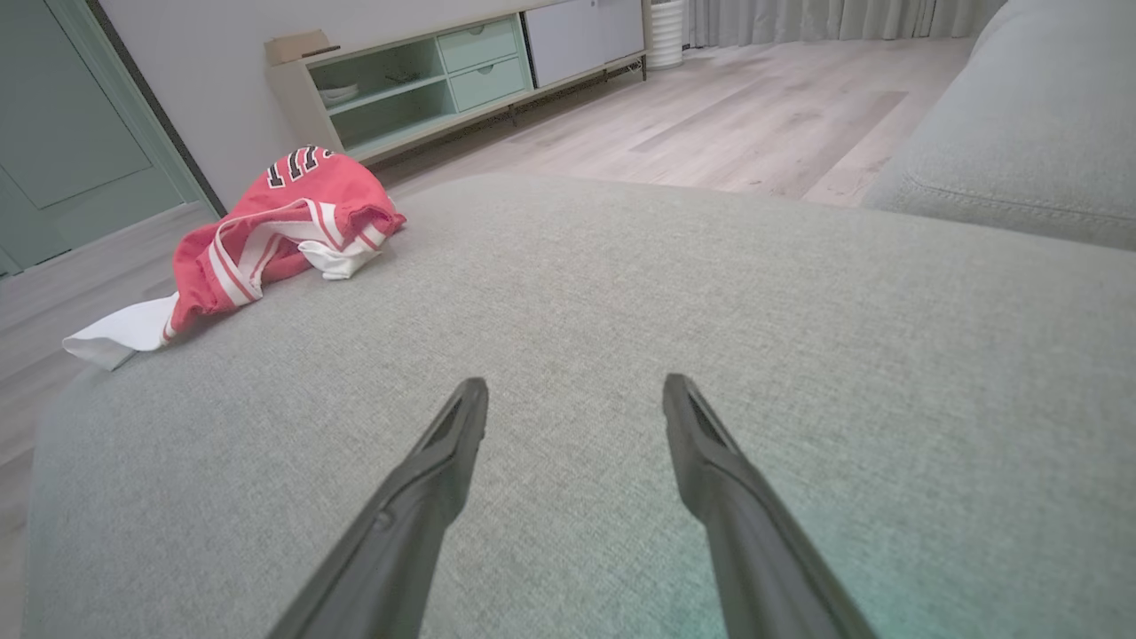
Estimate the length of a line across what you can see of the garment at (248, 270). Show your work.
Actual span ≈ 20.6 cm
Endpoints: (151, 350), (370, 172)
Apparent span = √((370 - 151)² + (350 - 172)²) = 282 px
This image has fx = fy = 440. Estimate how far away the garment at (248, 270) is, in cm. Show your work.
Depth = focal length · actual span / apparent span = 440 · 20.6 / 282 = 32.1 cm
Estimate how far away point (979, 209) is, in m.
0.34
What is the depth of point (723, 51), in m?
3.09
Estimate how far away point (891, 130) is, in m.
1.35
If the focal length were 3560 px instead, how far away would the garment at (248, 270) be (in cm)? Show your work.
Depth = focal length · actual span / apparent span = 3560 · 20.6 / 282 = 260.1 cm
